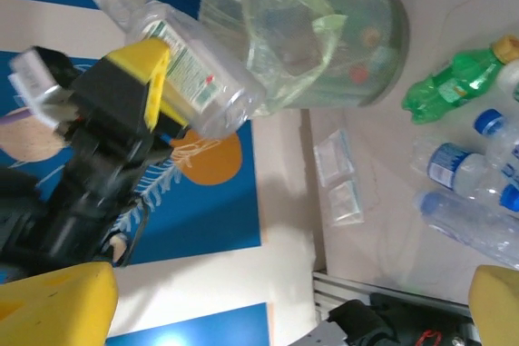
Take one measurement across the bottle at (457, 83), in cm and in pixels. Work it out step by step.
True span: about 15.3 cm
Opposite edges: (412, 115), (518, 40)
Span in the image = sqrt((518 - 412)^2 + (115 - 40)^2) = 130 px
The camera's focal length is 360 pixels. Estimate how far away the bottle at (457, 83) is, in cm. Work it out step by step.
Distance from the camera = focal length * true span / span in the image = 360 * 15.3 / 130 = 42.4 cm
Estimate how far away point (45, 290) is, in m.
0.075
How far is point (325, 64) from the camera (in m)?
0.494
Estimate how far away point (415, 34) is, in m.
0.565
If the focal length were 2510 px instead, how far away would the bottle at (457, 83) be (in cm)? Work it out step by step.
Distance from the camera = focal length * true span / span in the image = 2510 * 15.3 / 130 = 295.4 cm
